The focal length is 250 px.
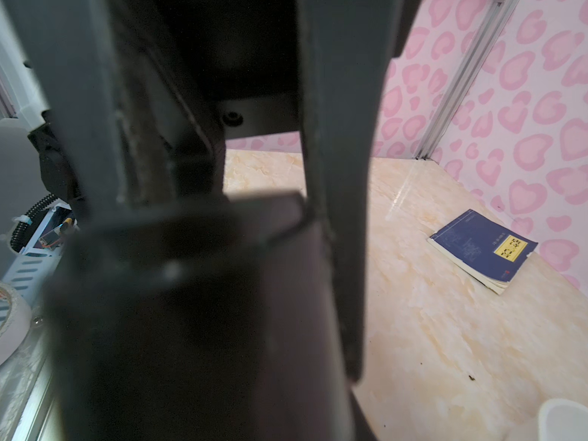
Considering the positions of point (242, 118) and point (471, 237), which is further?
point (471, 237)

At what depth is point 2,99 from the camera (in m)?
0.47

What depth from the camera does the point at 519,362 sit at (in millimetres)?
324

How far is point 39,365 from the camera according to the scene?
22.8cm

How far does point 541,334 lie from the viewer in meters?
0.36

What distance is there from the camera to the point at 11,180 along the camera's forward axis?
37.7 cm

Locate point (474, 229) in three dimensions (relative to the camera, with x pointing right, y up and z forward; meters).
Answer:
(0.360, -0.016, 0.503)

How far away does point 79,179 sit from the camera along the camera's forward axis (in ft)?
0.12

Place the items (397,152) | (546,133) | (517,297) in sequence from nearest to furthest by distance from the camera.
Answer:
(517,297) < (546,133) < (397,152)

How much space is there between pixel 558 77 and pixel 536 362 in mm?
517

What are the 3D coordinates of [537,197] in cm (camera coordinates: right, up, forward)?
(51.4, 4.7, 53.3)

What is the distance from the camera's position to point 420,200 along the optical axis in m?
0.56

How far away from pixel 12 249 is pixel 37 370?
160mm

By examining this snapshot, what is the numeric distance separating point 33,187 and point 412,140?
87.9 centimetres

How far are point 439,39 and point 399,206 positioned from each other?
0.41m

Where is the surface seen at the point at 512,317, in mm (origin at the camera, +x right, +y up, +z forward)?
(323, -135, 374)

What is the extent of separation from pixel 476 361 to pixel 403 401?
0.12 m

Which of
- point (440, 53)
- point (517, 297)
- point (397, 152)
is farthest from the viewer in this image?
point (397, 152)

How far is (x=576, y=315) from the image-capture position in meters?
0.40

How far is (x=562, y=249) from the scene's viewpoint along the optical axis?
1.626 ft

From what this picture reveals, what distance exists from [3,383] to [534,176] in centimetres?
85.4

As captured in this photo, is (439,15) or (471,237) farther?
(439,15)

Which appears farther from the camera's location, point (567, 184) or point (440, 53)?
point (440, 53)
